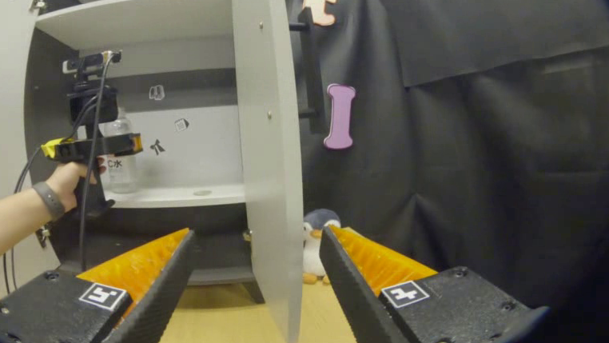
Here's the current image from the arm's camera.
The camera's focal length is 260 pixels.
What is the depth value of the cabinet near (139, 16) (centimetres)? approximately 36.2 cm
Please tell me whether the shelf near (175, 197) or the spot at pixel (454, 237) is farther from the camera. the spot at pixel (454, 237)
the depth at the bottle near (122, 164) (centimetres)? approximately 42.6 cm
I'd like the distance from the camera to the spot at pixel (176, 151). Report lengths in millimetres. approximately 632 mm
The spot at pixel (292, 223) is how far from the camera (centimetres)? approximately 22.1 cm
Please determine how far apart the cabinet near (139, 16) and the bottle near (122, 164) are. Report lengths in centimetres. approximately 37.1 cm
